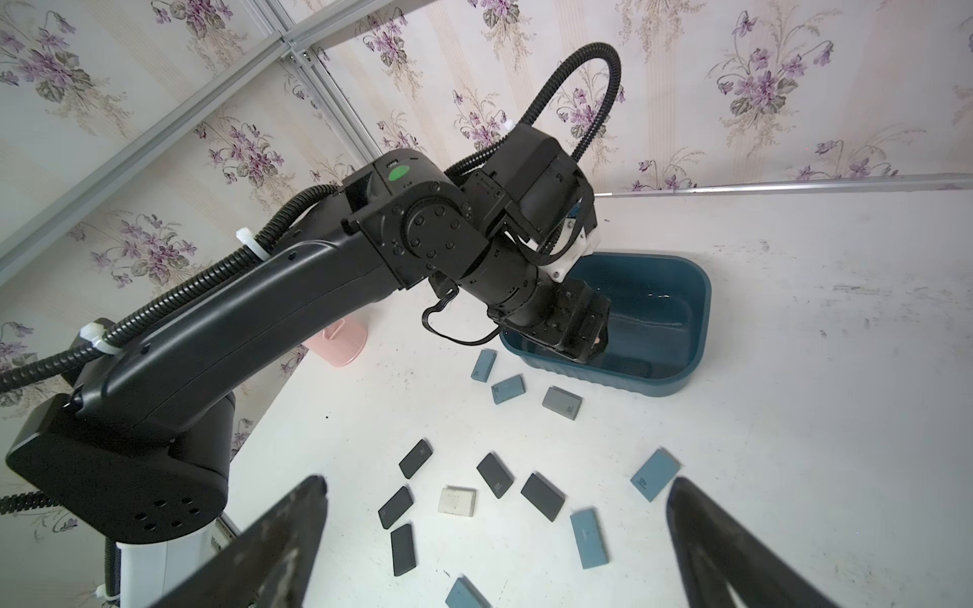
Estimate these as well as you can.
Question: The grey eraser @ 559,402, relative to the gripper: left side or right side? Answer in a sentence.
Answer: With the gripper as reference, the grey eraser @ 559,402 sits to the right.

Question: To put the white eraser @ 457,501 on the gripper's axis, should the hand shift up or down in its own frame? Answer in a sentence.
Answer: In the tool frame, pointing straight at the white eraser @ 457,501 requires the gripper to move down.

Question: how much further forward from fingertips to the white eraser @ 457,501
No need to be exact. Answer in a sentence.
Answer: The along-axis distance from the fingertips to the white eraser @ 457,501 works out to 0.21 m.

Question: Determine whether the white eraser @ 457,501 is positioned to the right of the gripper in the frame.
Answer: no

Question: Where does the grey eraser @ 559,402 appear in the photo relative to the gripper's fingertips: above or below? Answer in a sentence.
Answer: The grey eraser @ 559,402 appears above the gripper's fingertips in the photo.

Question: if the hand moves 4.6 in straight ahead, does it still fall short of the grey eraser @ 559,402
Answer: yes

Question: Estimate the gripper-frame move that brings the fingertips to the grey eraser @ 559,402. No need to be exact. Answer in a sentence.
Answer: The hand-frame displacement from the fingertips to the grey eraser @ 559,402 is 0.09 m right, 0.21 m down and 0.27 m forward.

